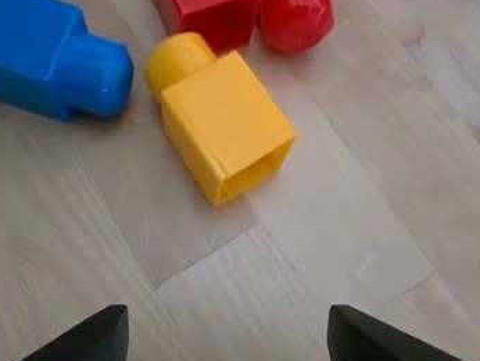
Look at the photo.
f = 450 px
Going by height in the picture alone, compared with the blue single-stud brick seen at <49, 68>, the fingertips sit lower.
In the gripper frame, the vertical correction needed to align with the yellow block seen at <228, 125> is 4.0 cm up.
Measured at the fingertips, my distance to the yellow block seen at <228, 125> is 7.0 cm.
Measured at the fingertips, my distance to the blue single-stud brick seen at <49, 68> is 10.6 cm.
